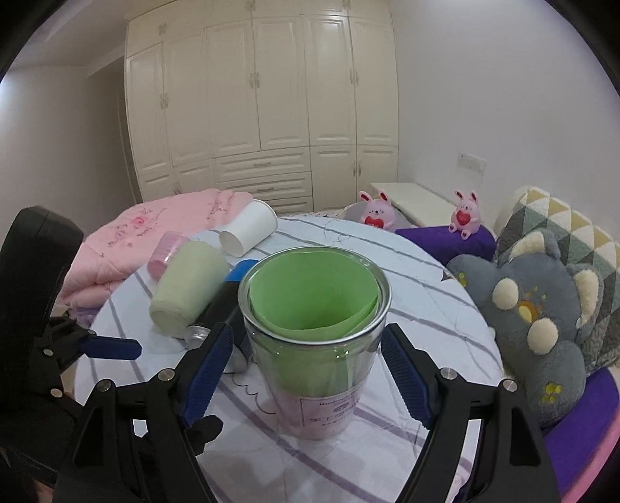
shallower of the spot at pixel (281, 374) and the spot at pixel (161, 118): spot at pixel (281, 374)
depth of the spot at pixel (472, 237) (metres): 0.68
the spot at pixel (317, 300) range from camera (metres): 0.13
the spot at pixel (410, 86) z-depth (metres): 1.34
sensor-to-spot at pixel (102, 281) distance (metres): 0.73
true distance the spot at pixel (410, 86) to the spot at pixel (281, 374) (metres): 2.09
lens-to-spot at pixel (154, 219) distance (metres): 1.07
